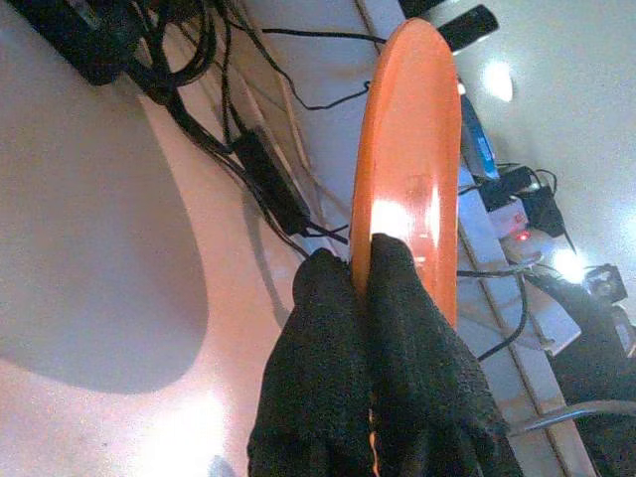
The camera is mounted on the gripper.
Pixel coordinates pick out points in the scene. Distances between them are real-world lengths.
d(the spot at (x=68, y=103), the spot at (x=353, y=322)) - 21.2 cm
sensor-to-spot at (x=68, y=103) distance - 20.7 cm
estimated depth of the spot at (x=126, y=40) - 23.2 cm
